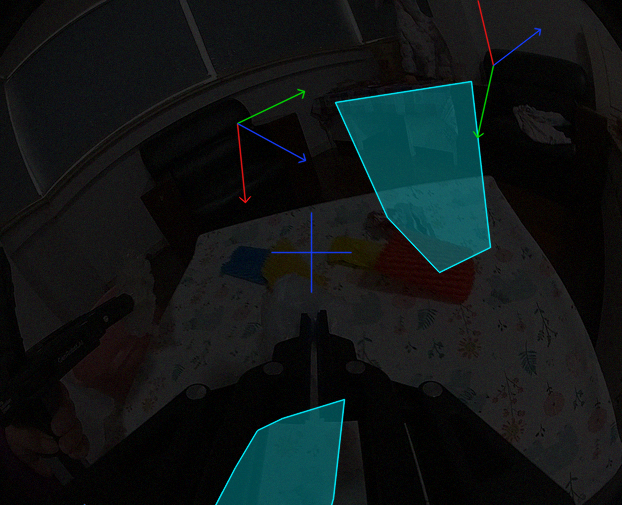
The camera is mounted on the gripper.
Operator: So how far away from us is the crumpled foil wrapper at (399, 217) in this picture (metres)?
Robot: About 0.267 metres.
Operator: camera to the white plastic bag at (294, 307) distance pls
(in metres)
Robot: 0.130 metres or so.
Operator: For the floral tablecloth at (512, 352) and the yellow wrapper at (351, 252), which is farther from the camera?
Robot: The yellow wrapper lies farther out.
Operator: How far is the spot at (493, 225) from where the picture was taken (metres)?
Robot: 0.246 metres, roughly.
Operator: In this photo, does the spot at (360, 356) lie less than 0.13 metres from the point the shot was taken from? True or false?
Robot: False
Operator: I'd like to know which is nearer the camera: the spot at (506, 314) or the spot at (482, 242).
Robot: Pretty sure it's the spot at (506, 314).
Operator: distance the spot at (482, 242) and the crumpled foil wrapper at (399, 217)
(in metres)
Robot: I'd say 0.106 metres.
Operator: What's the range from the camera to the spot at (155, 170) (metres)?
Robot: 1.315 metres, roughly.
